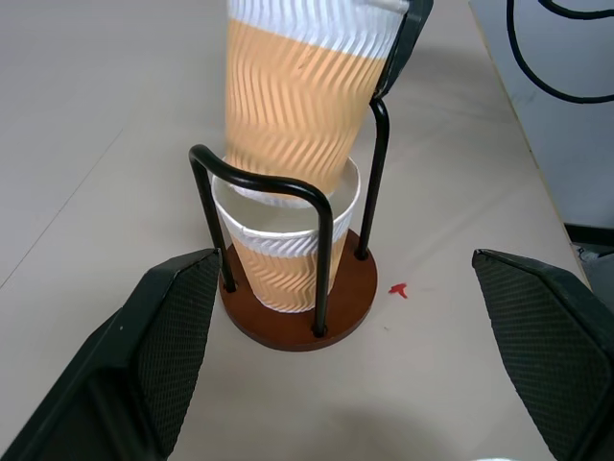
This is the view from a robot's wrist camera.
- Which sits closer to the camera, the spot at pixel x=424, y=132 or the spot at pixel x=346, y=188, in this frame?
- the spot at pixel x=346, y=188
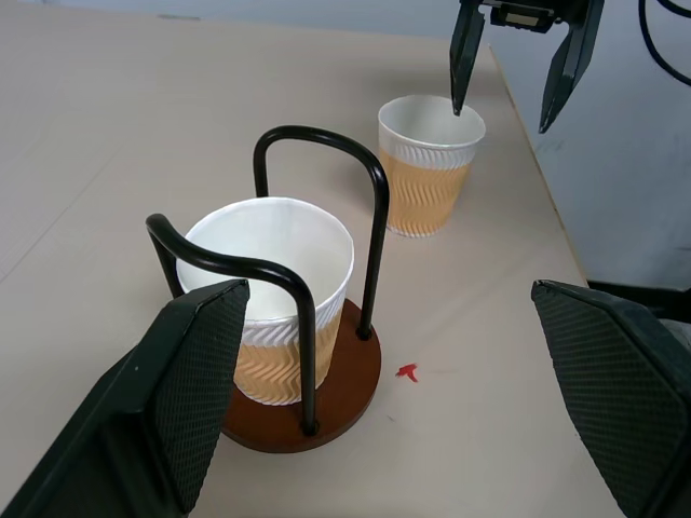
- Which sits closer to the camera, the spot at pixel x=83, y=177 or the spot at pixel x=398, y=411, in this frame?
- the spot at pixel x=398, y=411
